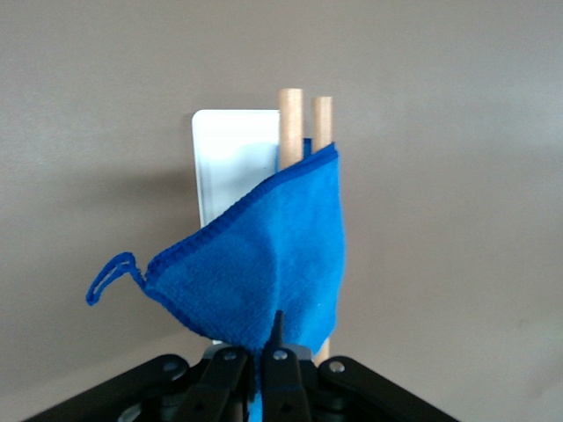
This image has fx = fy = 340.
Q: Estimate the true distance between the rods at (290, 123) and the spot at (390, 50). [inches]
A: 10.5 inches
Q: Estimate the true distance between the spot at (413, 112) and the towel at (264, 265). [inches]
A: 14.6 inches
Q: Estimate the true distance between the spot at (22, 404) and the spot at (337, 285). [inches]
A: 11.5 inches
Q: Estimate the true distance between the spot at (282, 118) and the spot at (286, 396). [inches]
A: 6.4 inches
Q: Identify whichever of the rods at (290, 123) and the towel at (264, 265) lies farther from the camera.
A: the rods
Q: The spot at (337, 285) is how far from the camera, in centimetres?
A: 20.2 centimetres
